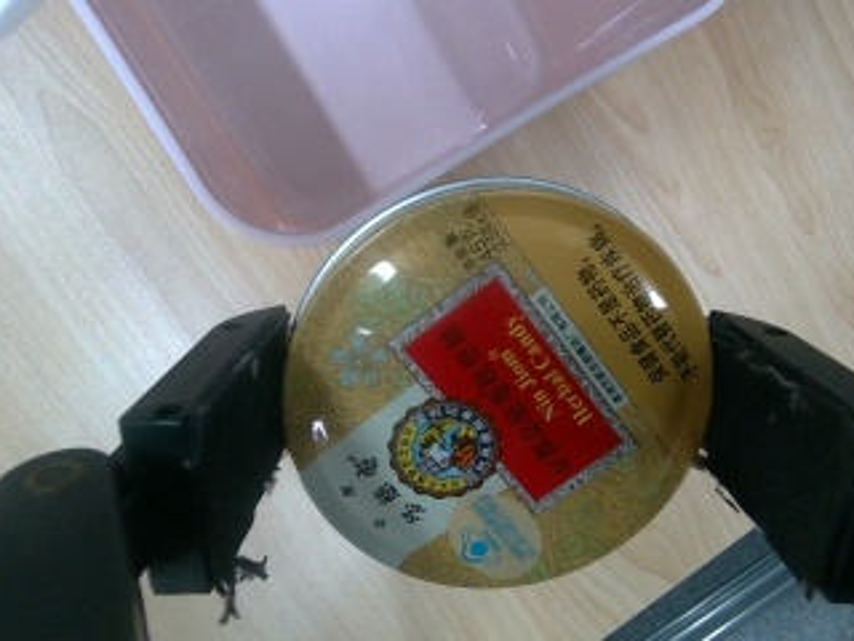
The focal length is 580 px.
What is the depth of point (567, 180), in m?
0.280
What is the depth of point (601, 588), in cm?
31.5
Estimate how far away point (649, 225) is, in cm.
29.2
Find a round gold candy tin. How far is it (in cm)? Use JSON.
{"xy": [500, 375], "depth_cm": 8.6}
